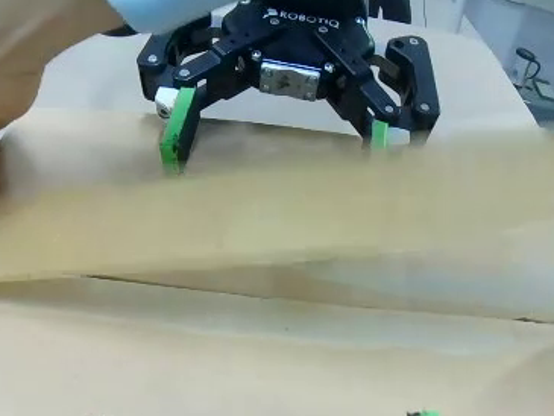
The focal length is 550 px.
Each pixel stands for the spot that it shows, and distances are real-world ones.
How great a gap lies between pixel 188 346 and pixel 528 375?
0.118 m

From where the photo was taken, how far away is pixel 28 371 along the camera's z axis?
155 mm

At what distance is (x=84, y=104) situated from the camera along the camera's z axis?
0.490 metres

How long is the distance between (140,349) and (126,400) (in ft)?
0.062

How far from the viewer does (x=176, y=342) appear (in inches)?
6.75

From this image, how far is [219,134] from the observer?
391 mm

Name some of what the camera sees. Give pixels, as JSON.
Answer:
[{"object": "tape", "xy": [354, 210]}]

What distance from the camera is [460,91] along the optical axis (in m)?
0.589

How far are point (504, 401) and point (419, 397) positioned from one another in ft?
0.100

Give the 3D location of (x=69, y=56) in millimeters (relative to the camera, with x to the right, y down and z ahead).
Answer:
(-230, -174, 574)

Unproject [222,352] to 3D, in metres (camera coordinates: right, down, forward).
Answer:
(-0.017, 0.046, 0.170)

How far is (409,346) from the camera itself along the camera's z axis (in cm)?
18.0

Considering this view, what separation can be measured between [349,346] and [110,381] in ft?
0.257

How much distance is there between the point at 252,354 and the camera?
17.1 cm

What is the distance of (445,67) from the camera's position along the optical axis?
2.094 feet
